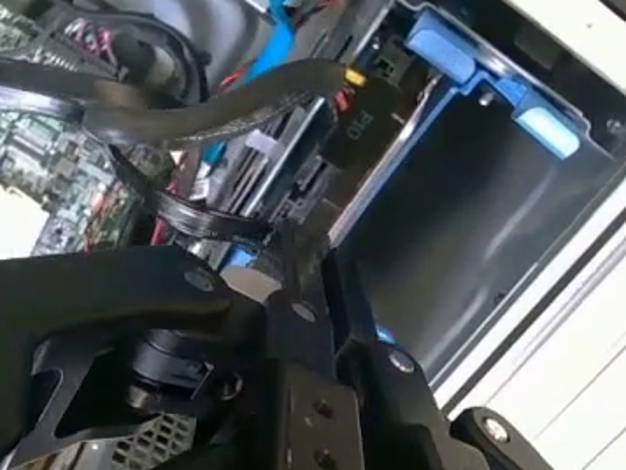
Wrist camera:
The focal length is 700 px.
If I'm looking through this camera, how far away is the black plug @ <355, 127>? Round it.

Maybe 17 cm.

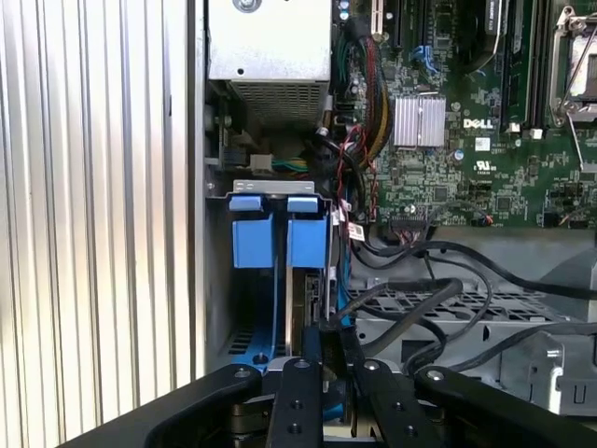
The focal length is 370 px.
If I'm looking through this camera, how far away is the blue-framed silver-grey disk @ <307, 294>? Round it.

Maybe 21 cm.

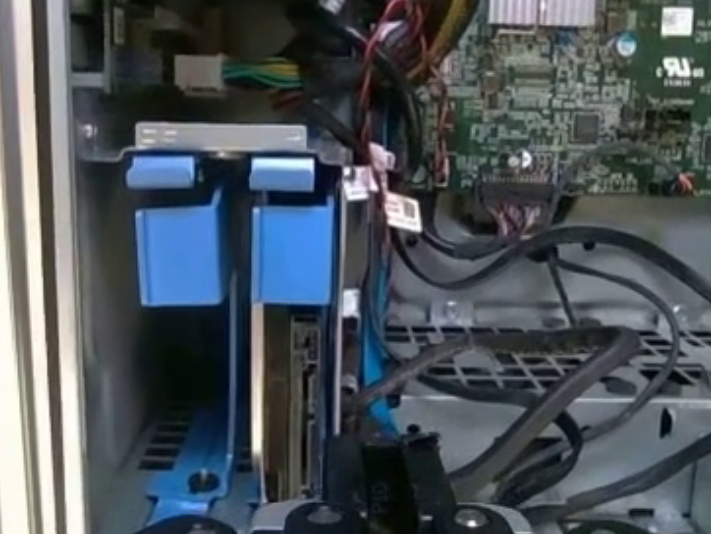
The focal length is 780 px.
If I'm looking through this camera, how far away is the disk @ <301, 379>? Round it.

Maybe 22 cm.

